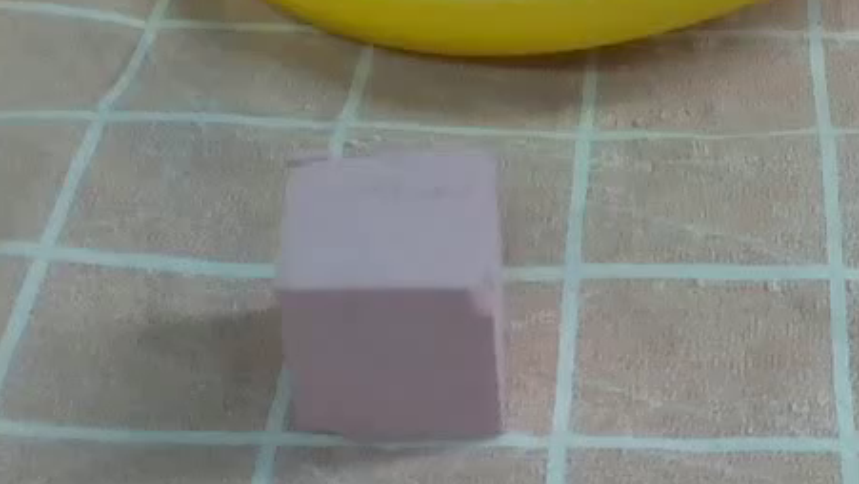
**I'm curious how wide the pink cube is. Give it in cm. Just the number.**
3.5

**The pink cube — depth? Give it in cm. Just the number.**
26.7

